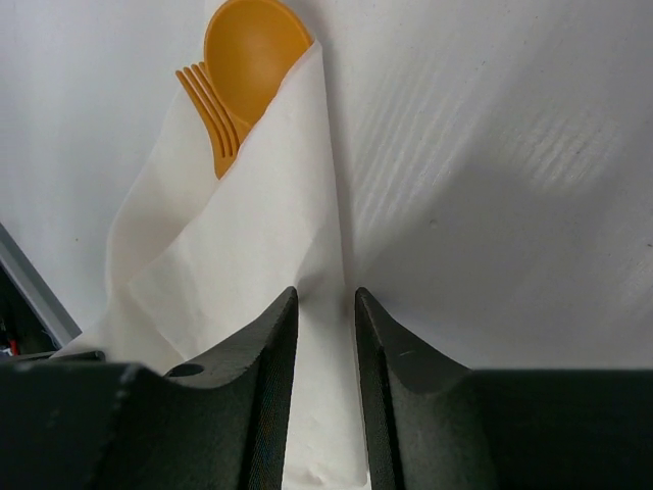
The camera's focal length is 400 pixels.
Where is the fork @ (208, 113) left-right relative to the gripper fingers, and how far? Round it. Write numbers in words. Five centimetres left.
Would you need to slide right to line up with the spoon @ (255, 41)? No.
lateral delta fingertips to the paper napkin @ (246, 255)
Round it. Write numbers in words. Four centimetres left.
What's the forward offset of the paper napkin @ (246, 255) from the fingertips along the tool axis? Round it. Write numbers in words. Three centimetres.
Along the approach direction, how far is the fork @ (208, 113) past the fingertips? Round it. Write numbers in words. Six centimetres.
